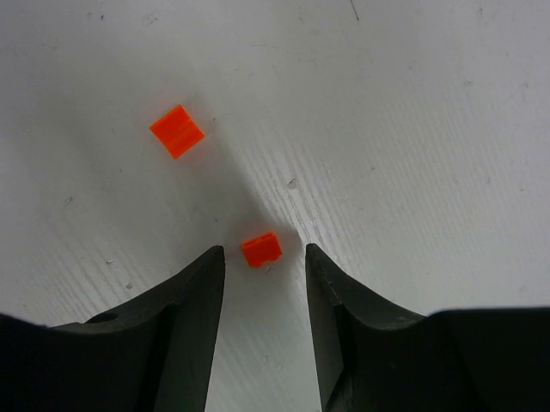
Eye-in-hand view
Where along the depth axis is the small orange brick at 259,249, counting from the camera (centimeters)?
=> About 15.1 centimeters.
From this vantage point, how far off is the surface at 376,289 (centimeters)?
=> About 17.0 centimeters.
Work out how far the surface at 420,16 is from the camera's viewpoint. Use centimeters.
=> About 15.5 centimeters.
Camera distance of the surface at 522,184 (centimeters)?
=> About 17.8 centimeters.
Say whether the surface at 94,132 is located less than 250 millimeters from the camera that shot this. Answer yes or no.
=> Yes.
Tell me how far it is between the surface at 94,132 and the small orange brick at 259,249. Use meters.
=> About 0.084 meters.
